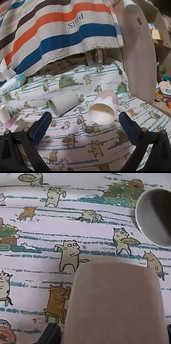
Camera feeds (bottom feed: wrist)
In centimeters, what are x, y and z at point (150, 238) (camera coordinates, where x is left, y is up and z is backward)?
(-9.1, 3.0, -24.9)

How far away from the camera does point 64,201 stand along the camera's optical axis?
0.977 feet

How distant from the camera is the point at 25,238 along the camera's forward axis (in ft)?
0.748

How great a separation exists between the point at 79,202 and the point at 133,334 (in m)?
0.250

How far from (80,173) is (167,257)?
0.173 meters

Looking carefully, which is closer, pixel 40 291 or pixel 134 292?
pixel 134 292

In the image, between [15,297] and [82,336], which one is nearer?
[82,336]

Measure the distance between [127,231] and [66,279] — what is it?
0.381 feet

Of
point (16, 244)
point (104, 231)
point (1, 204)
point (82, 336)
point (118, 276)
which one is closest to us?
point (82, 336)

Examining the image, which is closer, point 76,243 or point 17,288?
point 17,288

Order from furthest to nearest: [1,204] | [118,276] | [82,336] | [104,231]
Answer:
[1,204] > [104,231] > [118,276] > [82,336]

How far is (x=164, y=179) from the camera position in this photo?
252mm

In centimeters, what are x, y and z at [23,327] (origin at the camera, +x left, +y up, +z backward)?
(5.7, -6.0, -15.2)

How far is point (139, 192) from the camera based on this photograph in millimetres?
278

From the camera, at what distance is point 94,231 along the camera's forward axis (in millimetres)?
248

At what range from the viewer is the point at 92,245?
0.230 metres

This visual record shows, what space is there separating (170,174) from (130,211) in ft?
0.298

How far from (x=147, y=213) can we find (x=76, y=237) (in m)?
0.113

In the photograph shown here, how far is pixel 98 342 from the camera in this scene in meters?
0.088

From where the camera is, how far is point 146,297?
0.107 metres

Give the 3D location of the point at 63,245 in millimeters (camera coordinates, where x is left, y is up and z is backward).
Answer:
(27, 16, -226)

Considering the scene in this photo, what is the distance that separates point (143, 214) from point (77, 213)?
95mm

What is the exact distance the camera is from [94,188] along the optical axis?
0.283 meters
